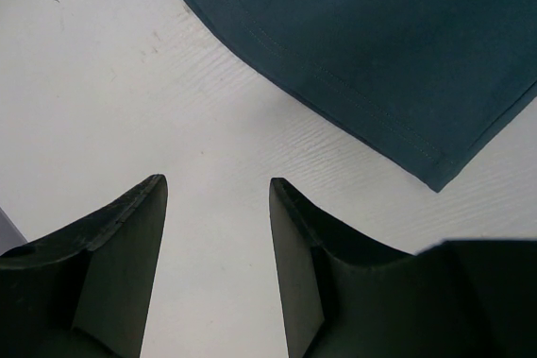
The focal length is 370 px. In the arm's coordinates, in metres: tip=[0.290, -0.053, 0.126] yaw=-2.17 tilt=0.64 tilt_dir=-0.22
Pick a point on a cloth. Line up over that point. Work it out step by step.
Cloth: at (391, 17)
Spot straight below the gripper: (266, 119)
Error right in the picture ≈ 0.071 m
Error up in the picture ≈ 0.067 m
Picture right, in the arm's axes = (cos(yaw), sin(yaw)) = (cos(-2.17), sin(-2.17)) = (-0.564, -0.826)
Picture up, in the arm's axes = (-sin(yaw), cos(yaw)) = (0.826, -0.564)
Move = error right × picture right + error up × picture up = 0.071 × (-0.564, -0.826) + 0.067 × (0.826, -0.564) = (0.015, -0.096) m
Goal = tip + move = (0.290, -0.053) + (0.015, -0.096) = (0.305, -0.149) m
Length of the move = √(0.015² + (-0.096)²) = 0.097 m
Already lined up (within 0.02 m)? 0.097 ≥ 0.02, so no
